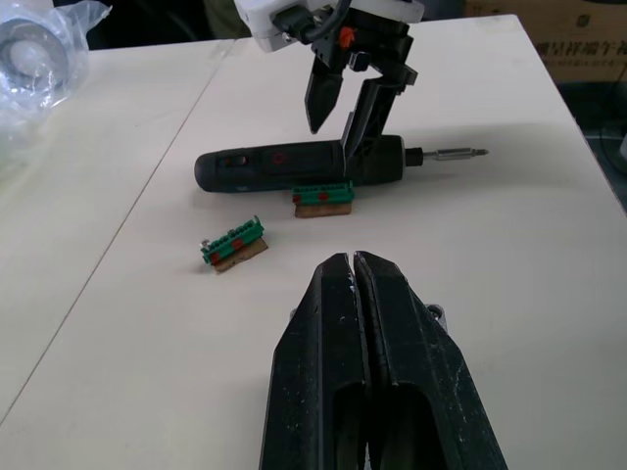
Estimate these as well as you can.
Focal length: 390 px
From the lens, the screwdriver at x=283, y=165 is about 12 inches away.
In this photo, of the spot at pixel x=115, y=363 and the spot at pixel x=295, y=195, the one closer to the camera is the spot at pixel x=115, y=363.
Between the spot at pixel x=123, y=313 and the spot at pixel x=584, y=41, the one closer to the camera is the spot at pixel x=123, y=313.
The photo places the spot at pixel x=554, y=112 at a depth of 14 inches.
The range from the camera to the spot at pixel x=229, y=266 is 11 inches.
